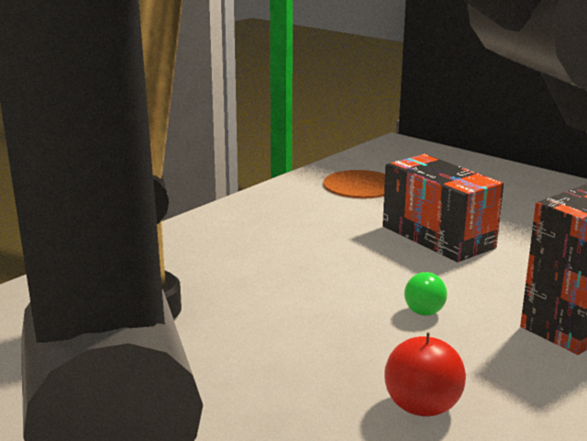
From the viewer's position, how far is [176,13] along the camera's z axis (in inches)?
28.70

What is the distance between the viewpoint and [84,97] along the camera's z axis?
0.382m

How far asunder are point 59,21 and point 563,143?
102.9 cm

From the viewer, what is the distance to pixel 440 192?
0.952 m

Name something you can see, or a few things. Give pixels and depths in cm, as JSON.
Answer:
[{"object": "coaster", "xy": [356, 184], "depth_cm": 117.6}, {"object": "box", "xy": [442, 207], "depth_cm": 95.5}, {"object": "ball", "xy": [426, 293], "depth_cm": 82.1}]

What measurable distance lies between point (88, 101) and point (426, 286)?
0.507 metres

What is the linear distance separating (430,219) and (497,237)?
0.274 feet

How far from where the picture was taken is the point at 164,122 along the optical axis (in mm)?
764

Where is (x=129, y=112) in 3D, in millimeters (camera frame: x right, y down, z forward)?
(-77, -51, 399)

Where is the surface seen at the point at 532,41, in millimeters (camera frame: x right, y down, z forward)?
(134, -100, 474)

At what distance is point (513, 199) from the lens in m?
1.136

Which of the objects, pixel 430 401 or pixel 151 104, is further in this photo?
pixel 151 104

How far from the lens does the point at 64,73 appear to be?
0.375m

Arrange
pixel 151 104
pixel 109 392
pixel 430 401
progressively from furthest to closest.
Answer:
pixel 151 104
pixel 430 401
pixel 109 392

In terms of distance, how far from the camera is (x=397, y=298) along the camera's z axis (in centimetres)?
87.9

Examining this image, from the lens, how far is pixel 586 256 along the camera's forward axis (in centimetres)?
74.4

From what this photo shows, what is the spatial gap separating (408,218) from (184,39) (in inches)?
49.77

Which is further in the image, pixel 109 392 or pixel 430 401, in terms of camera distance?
pixel 430 401
